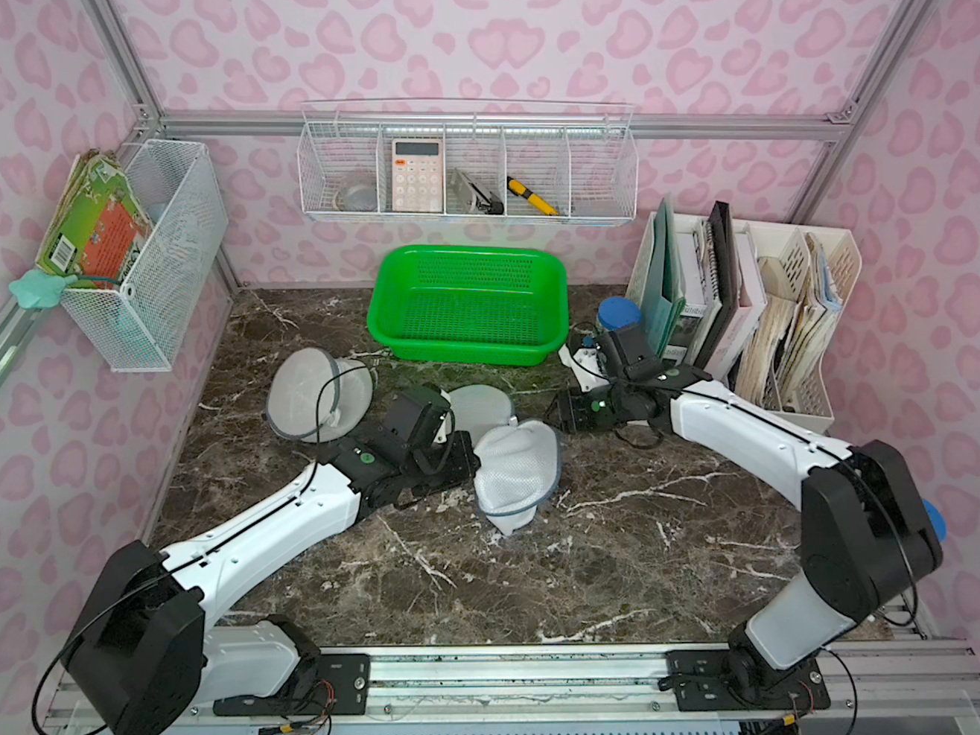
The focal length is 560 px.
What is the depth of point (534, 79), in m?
0.93
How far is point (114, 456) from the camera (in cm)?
88.1
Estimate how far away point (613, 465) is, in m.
0.96
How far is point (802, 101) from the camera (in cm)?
96.1
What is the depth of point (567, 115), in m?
0.97
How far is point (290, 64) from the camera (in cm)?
91.4
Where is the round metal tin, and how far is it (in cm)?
(357, 197), 94.7 cm
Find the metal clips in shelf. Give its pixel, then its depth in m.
(490, 202), 0.933 m
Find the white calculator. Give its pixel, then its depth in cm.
(416, 162), 96.0 cm
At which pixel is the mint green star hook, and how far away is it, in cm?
(36, 288), 63.8 cm
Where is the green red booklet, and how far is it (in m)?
(100, 221), 0.748 m
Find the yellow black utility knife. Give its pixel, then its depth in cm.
(511, 184), 100.6 cm
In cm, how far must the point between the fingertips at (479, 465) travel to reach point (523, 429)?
12.6
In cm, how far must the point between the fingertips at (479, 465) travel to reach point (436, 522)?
14.7
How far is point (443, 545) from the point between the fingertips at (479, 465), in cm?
15.5
